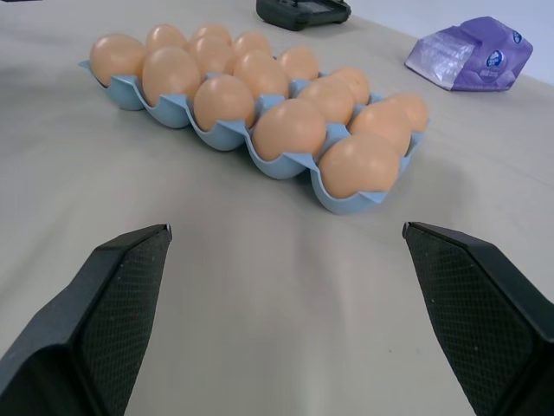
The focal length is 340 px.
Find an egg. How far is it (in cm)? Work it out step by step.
Location: (291, 127)
Opposite edges: (254, 132), (324, 125)
Apparent size = √((324 - 254)² + (132 - 125)²) = 70 px
Real size ≈ 4.5 cm
Depth = focal length · real size / apparent size = 340 · 4.5 / 70 = 21.9 cm
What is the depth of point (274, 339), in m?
0.148
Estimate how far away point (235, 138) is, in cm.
23.6
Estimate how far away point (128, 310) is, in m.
0.072
